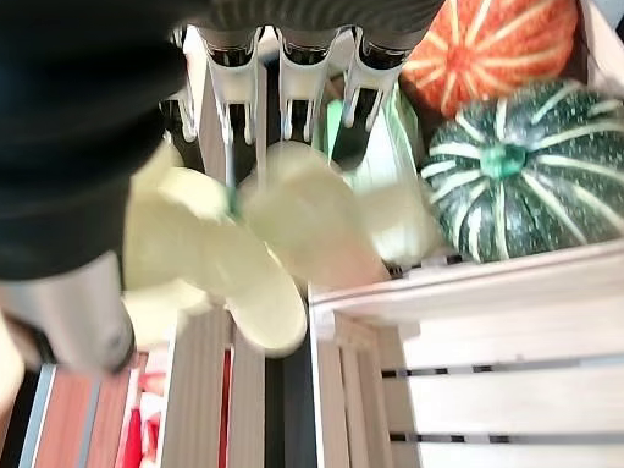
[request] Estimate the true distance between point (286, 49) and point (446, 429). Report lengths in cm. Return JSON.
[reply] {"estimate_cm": 46.8}
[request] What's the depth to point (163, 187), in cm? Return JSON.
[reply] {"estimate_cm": 14.6}
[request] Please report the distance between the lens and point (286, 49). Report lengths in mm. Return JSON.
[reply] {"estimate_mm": 139}
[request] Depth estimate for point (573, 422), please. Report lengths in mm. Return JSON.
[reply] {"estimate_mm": 416}
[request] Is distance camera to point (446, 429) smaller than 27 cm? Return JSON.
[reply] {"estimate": false}
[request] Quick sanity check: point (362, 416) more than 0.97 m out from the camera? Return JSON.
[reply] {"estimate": false}
